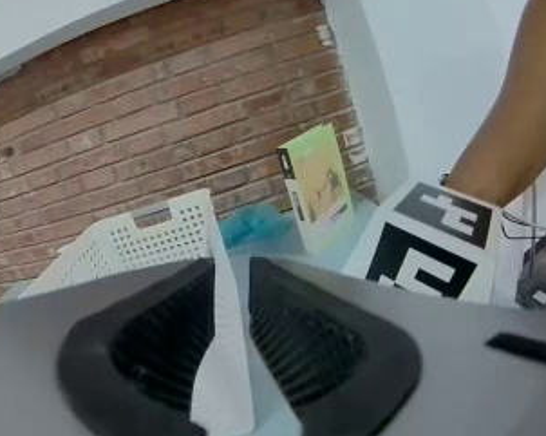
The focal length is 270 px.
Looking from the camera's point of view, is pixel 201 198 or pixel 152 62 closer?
pixel 201 198

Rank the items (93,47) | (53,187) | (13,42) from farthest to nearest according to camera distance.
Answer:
(53,187), (93,47), (13,42)

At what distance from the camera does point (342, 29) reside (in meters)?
0.59

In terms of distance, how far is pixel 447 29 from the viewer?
0.50 meters

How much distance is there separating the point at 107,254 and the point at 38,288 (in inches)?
7.29

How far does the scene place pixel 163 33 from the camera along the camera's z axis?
0.56 metres

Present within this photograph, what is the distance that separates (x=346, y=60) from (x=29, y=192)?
1037mm

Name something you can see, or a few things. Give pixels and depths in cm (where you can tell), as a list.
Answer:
- basket [131, 241]: 50.9 cm
- thin slit [232, 270]

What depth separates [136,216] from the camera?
500 millimetres

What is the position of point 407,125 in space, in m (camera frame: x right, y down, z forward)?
(0.314, -0.194, 0.578)

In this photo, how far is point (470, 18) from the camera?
1.639 feet

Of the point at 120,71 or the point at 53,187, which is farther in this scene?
the point at 53,187

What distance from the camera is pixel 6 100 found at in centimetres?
54.5

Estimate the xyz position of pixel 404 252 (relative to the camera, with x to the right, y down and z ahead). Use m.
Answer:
(0.070, 0.021, 0.148)

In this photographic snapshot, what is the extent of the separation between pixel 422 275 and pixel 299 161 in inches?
15.69

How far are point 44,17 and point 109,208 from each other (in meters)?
0.56

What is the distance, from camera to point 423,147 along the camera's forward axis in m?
0.61

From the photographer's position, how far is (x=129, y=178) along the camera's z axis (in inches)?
27.61
